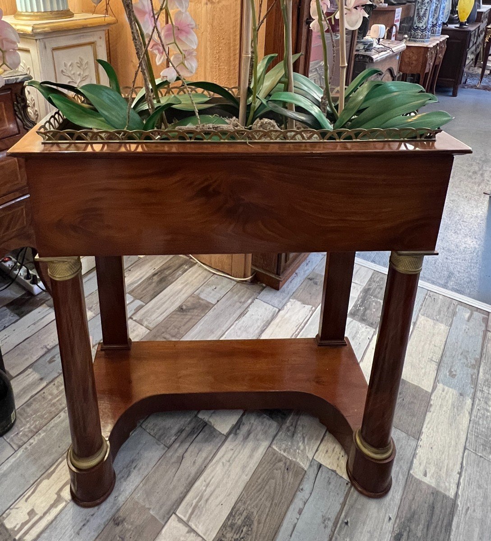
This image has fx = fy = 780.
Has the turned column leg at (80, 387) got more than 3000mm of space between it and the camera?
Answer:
no
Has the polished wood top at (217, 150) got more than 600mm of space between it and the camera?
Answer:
yes
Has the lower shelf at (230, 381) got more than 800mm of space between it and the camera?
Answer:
yes
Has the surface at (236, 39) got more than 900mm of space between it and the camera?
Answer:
yes
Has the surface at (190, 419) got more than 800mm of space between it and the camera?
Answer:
yes
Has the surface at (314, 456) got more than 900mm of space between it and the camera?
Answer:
yes
